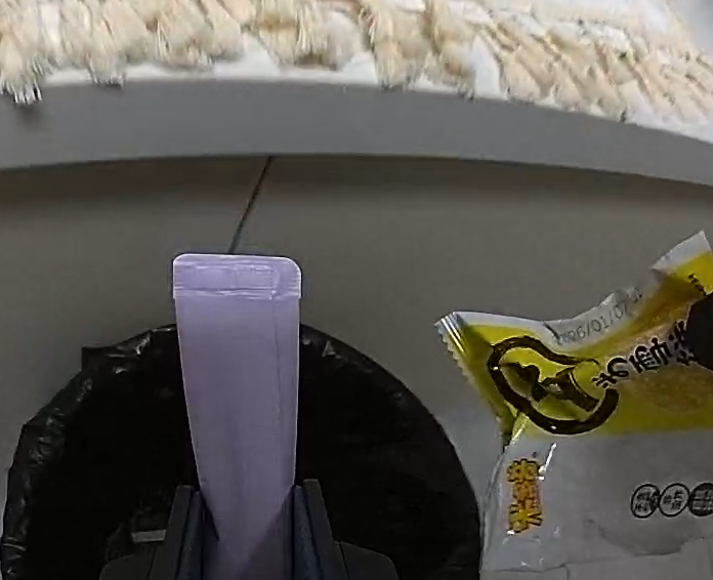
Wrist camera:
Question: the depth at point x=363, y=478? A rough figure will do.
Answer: 44 centimeters

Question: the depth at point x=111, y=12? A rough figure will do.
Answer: 16 centimeters

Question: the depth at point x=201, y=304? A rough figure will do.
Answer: 13 centimeters

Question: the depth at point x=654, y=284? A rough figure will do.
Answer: 16 centimeters

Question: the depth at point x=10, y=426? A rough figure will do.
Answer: 47 centimeters

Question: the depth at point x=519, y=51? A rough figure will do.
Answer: 23 centimeters

